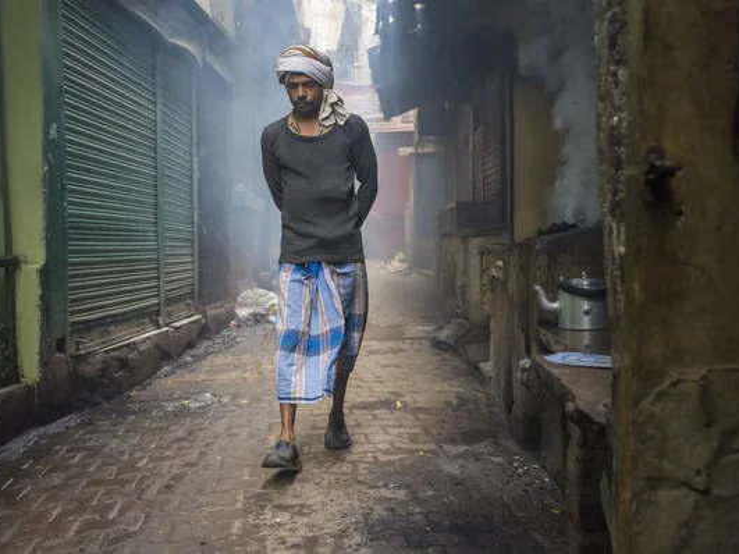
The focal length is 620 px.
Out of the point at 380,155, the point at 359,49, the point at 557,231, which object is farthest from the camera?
the point at 359,49

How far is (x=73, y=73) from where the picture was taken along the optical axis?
4.84 m

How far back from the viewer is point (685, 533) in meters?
1.56

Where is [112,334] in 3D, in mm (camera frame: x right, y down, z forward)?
(-2316, 520, 5539)

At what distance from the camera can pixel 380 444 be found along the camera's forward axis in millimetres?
3813

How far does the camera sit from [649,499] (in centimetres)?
155

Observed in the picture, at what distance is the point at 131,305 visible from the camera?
19.6ft

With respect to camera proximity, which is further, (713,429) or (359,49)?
(359,49)

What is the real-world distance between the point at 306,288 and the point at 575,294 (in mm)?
1470

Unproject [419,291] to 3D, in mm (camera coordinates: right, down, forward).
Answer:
(1160, 339, 14349)

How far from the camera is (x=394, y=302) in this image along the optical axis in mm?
12561

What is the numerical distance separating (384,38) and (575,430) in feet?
25.1

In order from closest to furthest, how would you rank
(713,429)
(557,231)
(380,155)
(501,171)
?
(713,429) < (557,231) < (501,171) < (380,155)

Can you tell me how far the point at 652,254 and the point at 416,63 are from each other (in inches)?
284

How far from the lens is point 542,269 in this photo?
11.4 feet

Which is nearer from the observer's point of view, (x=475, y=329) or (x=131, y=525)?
(x=131, y=525)

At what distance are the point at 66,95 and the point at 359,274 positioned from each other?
9.20 ft

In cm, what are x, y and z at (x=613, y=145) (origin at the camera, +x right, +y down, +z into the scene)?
(63, -34, 161)

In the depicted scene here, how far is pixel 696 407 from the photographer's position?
1.54 meters

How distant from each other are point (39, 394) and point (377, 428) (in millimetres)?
2367

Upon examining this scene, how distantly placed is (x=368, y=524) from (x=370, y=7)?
48.1 metres

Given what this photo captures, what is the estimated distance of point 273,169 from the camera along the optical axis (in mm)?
3680

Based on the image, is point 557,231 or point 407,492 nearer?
point 407,492
